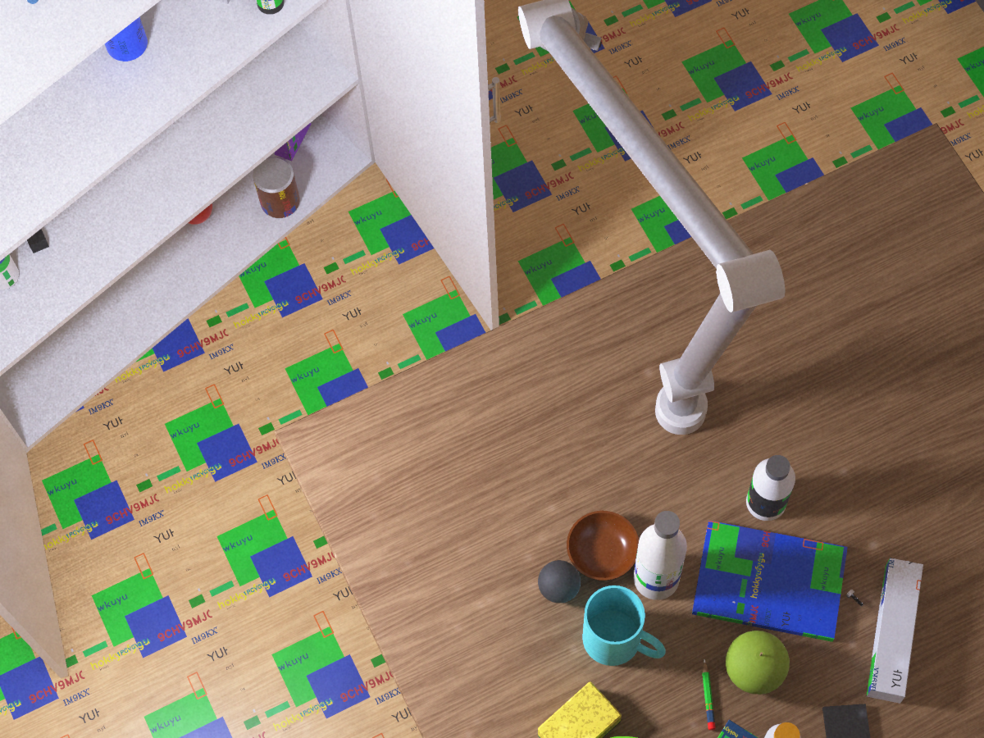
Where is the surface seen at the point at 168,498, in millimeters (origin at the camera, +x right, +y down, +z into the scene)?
(-571, 228, 3430)

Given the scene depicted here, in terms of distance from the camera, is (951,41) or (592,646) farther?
(951,41)

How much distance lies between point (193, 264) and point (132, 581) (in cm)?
60.8

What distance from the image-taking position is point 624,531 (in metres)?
2.551

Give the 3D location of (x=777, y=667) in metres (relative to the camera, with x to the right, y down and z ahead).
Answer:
(0.356, 0.373, 2.423)

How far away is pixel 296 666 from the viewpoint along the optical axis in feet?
10.854

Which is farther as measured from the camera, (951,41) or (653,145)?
(951,41)

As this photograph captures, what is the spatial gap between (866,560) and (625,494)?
32.6 cm

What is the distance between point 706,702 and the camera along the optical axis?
2469mm

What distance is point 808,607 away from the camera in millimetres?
2505

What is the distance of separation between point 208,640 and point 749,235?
4.020 feet

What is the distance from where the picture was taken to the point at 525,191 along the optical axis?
3649 millimetres

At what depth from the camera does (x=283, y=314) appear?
3.562 meters

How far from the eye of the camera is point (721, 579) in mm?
2522

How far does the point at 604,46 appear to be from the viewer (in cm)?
376.7

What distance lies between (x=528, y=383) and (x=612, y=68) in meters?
1.264

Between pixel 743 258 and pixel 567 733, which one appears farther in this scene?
pixel 567 733
